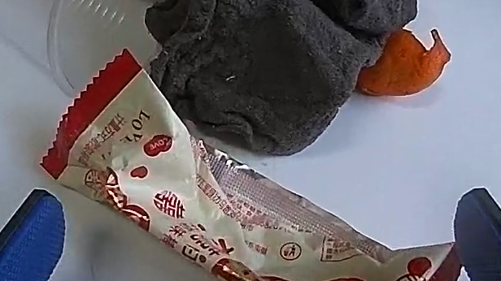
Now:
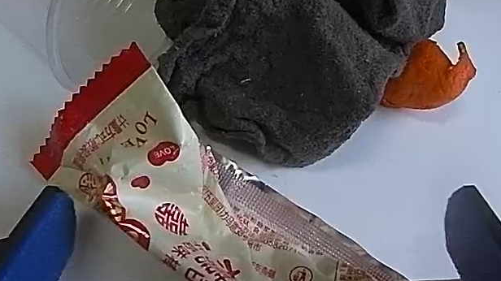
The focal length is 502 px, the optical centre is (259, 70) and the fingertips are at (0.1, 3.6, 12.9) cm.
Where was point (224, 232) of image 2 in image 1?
[218, 215]
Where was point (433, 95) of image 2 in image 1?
[410, 80]
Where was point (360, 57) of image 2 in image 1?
[333, 49]
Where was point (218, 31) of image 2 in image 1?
[202, 34]
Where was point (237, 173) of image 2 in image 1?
[228, 163]
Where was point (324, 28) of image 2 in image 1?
[298, 24]
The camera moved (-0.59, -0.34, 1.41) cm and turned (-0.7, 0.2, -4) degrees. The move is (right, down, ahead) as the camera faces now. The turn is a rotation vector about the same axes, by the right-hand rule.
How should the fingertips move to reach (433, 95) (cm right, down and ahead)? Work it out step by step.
Same point in image 1: (410, 80)
Lens distortion: too large to triangulate
Estimated depth ≈ 17.8 cm
Right of the camera ≈ 6.5 cm
Down from the camera ≈ 0.9 cm
From the fingertips = (right, down, depth) - fingertips = (6.5, 0.9, 17.8) - (0.1, 3.6, 12.9) = (6.4, -2.7, 4.9) cm
Between the fingers? no
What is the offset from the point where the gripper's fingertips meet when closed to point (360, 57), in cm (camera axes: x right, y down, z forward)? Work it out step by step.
Same point in image 1: (333, 49)
Lens distortion: small
Corrected for the turn = (333, 49) rotated by (0.7, -0.2, 4) degrees = (333, 48)
Shift in x = 333 - 360 = -27 px
Pixels from centre = 333 - 259 = 74 px
Depth = (focal length × move right - pixels from centre × move ahead) / shift = (502 × (-0.59) - 74 × 1.41) / (-27) = (-296.18 - 104.34) / (-27) = -400.52 / (-27) = 14.8 cm
Right of the camera = (x - centre x) × depth / focal length = (360 - 259) × 14.8 / 502 = 3.0 cm
Down from the camera = (y - centre y) × depth / focal length = (57 - 70) × 14.8 / 502 = -0.4 cm
From the fingertips = (right, down, depth) - fingertips = (3.0, -0.4, 14.8) - (0.1, 3.6, 12.9) = (2.9, -4.0, 1.9) cm
Between the fingers? no
